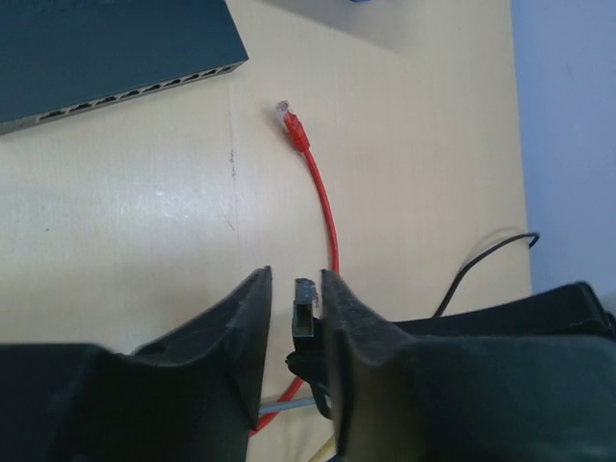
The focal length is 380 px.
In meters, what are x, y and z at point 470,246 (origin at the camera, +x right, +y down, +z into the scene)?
(0.222, 0.015, 0.523)

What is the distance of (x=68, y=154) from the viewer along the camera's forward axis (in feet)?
0.678

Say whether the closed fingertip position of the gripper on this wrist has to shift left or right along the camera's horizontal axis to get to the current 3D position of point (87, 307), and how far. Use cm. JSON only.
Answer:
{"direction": "left", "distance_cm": 11.9}

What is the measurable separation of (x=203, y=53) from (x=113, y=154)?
0.085 metres

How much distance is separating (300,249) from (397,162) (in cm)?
17.4

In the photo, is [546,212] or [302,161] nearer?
[302,161]

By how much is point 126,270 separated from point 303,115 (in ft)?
0.632

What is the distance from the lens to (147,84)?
0.701 ft

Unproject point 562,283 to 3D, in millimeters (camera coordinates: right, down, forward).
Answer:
(430, 80, 636)

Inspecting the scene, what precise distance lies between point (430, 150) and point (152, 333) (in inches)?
17.41

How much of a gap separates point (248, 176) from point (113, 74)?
0.366 feet

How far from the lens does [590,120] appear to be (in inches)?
23.27

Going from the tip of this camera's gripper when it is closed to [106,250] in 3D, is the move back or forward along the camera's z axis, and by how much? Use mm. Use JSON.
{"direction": "forward", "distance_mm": 67}

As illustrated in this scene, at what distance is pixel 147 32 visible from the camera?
215mm

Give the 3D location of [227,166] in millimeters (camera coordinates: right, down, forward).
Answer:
(-60, -51, 274)

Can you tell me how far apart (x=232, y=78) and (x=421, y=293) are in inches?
11.92

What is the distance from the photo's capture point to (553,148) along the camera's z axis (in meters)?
0.629

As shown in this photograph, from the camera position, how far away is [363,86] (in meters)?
0.384

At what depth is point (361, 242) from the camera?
1.209ft

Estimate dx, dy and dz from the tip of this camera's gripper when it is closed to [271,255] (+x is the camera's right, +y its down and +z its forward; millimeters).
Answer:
(-24, -1, 146)

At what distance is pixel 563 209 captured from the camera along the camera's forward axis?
625 millimetres

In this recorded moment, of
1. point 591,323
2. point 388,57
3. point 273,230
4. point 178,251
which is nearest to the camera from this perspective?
point 591,323

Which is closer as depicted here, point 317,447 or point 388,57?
point 317,447

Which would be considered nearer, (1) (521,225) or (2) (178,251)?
(2) (178,251)

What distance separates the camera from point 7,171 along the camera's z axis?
188mm

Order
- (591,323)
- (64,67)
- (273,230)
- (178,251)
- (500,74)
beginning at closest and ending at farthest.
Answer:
(591,323) → (64,67) → (178,251) → (273,230) → (500,74)

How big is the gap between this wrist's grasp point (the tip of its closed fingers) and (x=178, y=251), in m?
0.125
